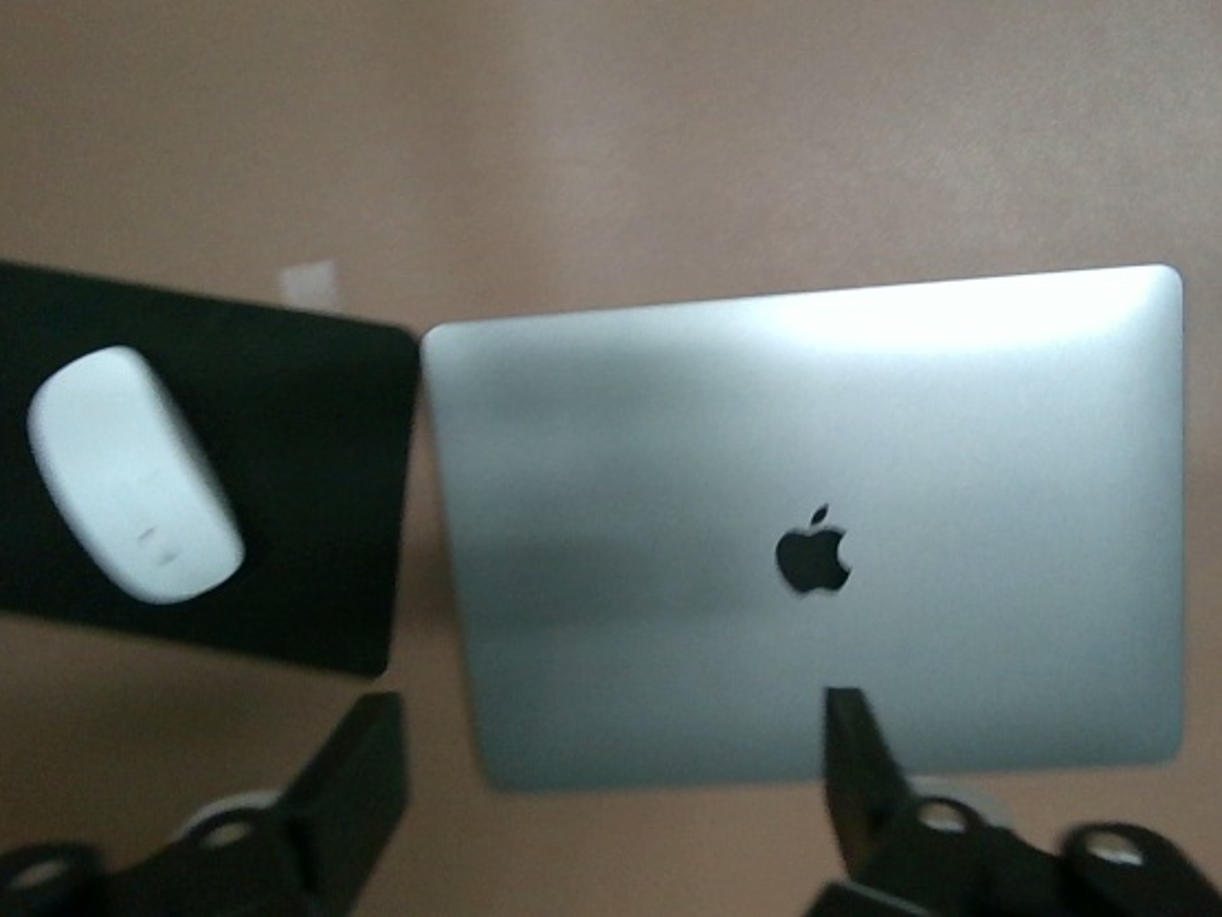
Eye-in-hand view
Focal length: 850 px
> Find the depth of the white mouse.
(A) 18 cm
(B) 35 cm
B
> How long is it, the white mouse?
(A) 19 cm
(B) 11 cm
B
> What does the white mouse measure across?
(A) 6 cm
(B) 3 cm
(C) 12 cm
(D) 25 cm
A
